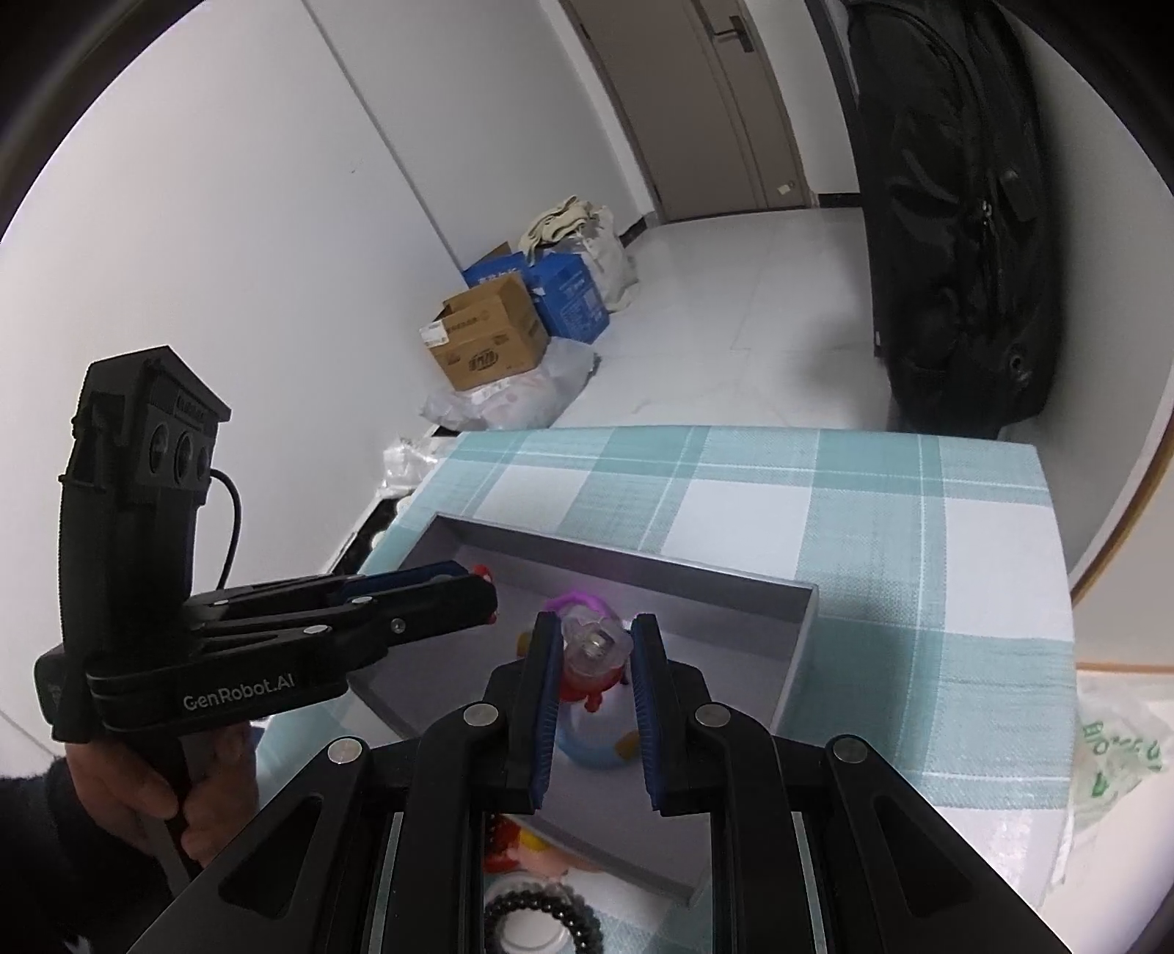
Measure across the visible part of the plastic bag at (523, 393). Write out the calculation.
Actual size ~ 43.3 cm
Edges: (450, 427), (596, 361)
Apparent size = sqrt((596 - 450)**2 + (427 - 361)**2) = 160 px
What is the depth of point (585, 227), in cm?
123.0
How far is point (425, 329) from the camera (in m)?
1.037
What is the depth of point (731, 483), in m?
0.243
